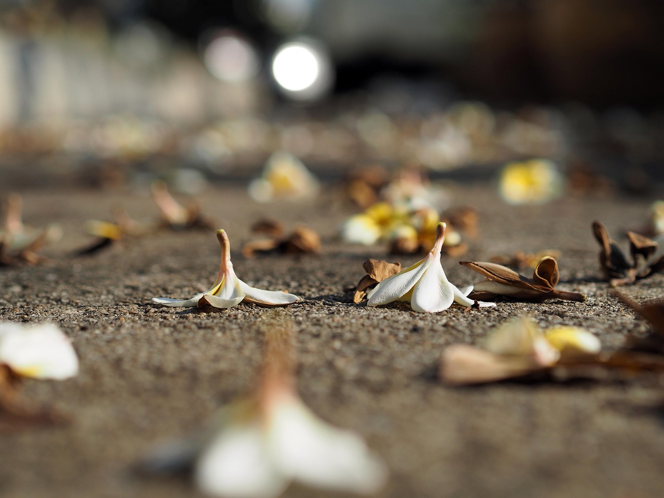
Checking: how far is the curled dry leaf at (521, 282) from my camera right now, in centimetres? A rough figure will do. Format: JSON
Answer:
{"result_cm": 42}
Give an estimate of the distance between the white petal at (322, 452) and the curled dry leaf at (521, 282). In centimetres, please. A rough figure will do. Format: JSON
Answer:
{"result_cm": 16}
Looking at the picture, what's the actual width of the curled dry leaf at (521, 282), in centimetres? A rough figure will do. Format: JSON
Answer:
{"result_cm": 2}
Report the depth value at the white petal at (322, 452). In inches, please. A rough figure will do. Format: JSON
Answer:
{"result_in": 11}
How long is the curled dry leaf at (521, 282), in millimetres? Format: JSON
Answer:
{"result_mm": 53}
